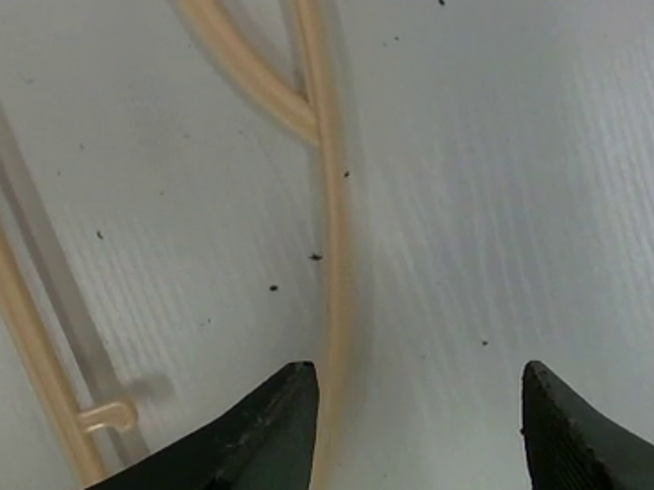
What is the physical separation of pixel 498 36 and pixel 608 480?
14.1 centimetres

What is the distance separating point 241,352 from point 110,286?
0.139 feet

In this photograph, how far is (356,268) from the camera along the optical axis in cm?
20.1

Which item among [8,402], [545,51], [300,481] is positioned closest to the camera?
[300,481]

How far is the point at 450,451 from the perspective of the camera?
20.3cm

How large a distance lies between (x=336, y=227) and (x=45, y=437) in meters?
0.108

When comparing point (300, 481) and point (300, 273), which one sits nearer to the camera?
point (300, 481)

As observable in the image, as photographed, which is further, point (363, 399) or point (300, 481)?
point (363, 399)

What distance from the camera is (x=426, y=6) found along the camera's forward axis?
0.193 meters

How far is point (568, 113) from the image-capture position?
7.51 inches

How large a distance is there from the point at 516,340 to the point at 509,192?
0.140ft

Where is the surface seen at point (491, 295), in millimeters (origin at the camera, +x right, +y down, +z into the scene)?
(47, 14, 198)

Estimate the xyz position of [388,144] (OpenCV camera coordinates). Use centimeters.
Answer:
(1.8, -2.8, 19.7)

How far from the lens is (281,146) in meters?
0.200

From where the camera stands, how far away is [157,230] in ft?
0.680

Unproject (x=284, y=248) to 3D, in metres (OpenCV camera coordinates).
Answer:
(-0.012, 0.001, 0.203)

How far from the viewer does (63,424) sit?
21.0cm

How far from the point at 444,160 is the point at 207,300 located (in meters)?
0.079

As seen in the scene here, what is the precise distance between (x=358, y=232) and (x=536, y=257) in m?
0.051

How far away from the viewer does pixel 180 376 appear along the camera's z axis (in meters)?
0.211

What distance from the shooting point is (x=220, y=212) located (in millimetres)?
205

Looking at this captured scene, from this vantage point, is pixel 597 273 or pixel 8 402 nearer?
pixel 597 273

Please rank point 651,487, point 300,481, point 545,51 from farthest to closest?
point 545,51, point 300,481, point 651,487
